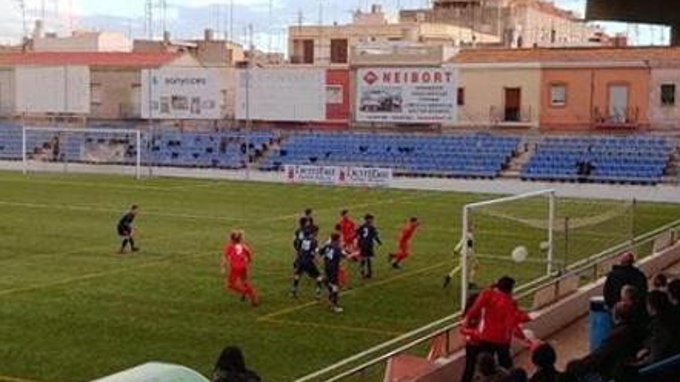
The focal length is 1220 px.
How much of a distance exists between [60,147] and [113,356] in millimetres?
53343

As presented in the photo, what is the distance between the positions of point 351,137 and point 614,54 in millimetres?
15003

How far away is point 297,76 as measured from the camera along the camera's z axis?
66.9 m

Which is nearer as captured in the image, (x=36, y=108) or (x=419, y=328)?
(x=419, y=328)

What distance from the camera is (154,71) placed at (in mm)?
70030

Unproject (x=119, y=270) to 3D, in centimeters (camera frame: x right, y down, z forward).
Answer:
(-513, 184, 2826)

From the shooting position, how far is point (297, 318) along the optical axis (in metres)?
22.4

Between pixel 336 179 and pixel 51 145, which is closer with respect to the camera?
pixel 336 179

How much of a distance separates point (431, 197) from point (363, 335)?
3039 centimetres

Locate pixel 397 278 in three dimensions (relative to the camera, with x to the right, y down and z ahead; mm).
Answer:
(1316, 1985, 27792)

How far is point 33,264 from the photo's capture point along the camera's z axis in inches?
1144

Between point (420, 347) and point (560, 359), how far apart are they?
285 centimetres

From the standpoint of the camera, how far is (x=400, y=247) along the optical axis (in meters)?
28.7

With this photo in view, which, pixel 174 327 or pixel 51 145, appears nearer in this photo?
pixel 174 327

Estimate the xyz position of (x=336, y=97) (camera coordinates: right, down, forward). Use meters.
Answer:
(-0.22, -5.31, 69.88)

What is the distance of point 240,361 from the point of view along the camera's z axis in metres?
10.4

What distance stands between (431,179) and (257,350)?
37814 millimetres

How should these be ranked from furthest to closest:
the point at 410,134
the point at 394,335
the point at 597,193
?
1. the point at 410,134
2. the point at 597,193
3. the point at 394,335

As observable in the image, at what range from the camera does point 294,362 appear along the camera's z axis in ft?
61.0

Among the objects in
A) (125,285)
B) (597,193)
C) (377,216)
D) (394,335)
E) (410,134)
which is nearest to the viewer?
(394,335)

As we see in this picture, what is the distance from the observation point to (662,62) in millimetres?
64735

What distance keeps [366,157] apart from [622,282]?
48573 millimetres

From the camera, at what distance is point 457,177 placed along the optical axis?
57.1 metres
